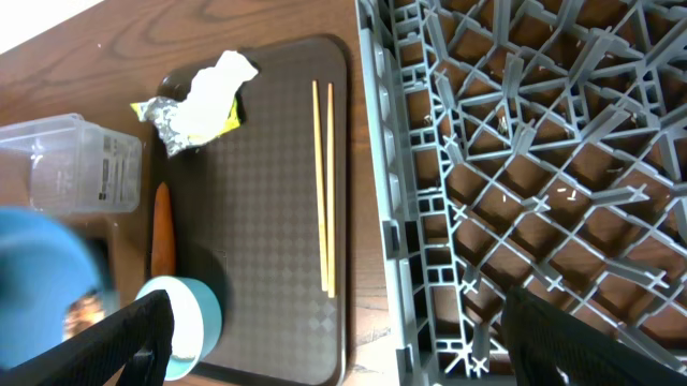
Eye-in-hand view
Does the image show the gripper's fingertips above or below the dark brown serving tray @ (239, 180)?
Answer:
below
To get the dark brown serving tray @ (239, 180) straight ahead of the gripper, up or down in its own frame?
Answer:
down
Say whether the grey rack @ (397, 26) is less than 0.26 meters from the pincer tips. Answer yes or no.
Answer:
no
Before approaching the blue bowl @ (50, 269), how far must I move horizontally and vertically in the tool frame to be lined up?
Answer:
0.287 meters left, 0.141 meters down
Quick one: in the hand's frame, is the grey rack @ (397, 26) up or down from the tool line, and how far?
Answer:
0.078 meters up
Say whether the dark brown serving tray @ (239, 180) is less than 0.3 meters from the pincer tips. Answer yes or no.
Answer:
no
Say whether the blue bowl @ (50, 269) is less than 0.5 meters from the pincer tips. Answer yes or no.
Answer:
yes
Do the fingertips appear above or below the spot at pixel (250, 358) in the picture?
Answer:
above
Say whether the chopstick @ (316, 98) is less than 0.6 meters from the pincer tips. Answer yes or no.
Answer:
yes
